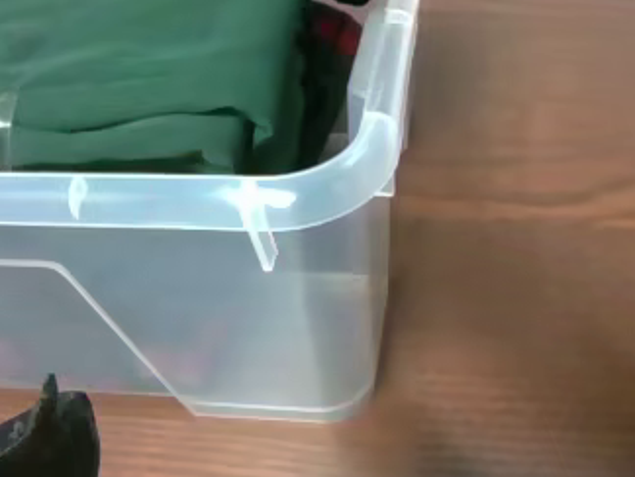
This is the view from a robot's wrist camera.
(1) In this picture, how far from the camera is pixel <590, 232> in inches?
Solution: Around 11.7 inches
(2) In this picture, how far from the camera is pixel <410, 48> in inches?
Solution: Around 7.5 inches
(3) In this picture, how far from the camera is pixel <8, 307> in inches?
Solution: Around 8.8 inches
(4) In this picture, how far from the camera is pixel <102, 50> in inches?
Solution: Around 8.8 inches
